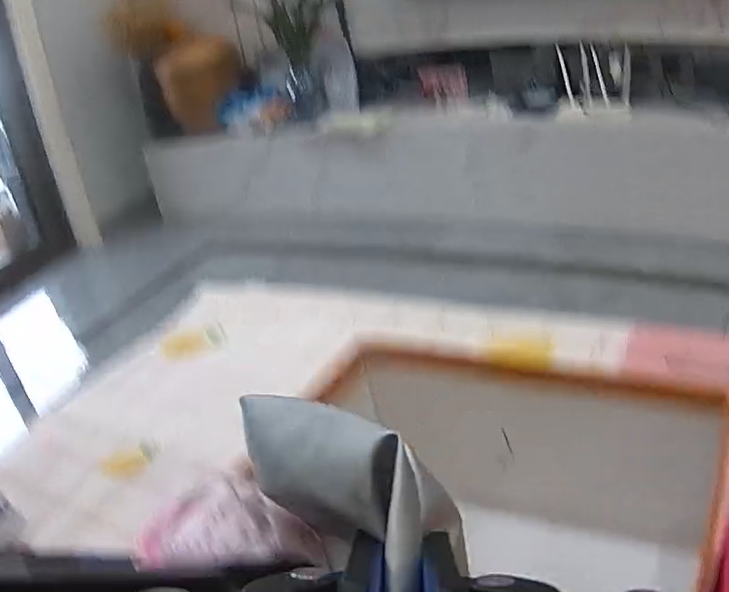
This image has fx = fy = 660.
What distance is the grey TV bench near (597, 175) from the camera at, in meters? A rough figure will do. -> In camera coordinates, the grey TV bench near (597, 175) has a depth of 1.56 m.
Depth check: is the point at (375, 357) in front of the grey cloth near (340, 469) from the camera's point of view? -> nope
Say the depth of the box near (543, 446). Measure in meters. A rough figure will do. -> The box near (543, 446) appears at a camera distance of 0.35 m.
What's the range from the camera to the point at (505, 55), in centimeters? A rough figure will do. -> From the lens, the point at (505, 55) is about 177 cm away.
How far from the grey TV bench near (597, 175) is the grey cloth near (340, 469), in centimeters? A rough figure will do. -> A straight line from the grey cloth near (340, 469) to the grey TV bench near (597, 175) would be 156 cm long.
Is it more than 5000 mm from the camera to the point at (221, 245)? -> nope
